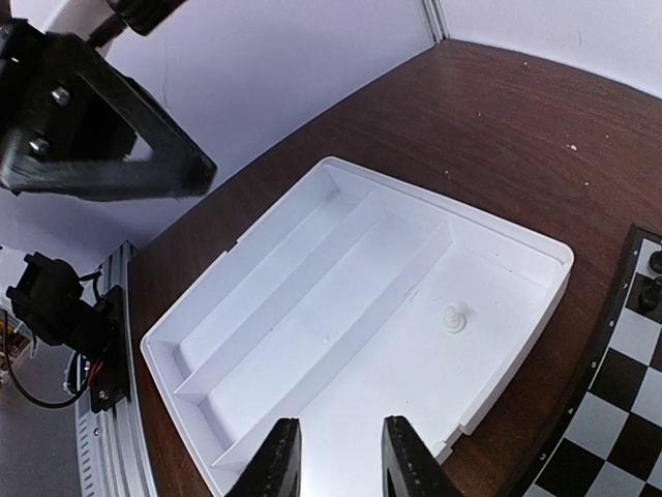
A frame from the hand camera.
The gripper's remaining advance to be level with the tiny white plastic chessman is 5.4 in.
Seen from the camera, the white plastic tray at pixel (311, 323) lies at a depth of 11.6 in.
The side-to-side move that centers the gripper on the tiny white plastic chessman is 3.3 in right.
The side-to-side move that centers the gripper on the white plastic tray is 0.9 in left.
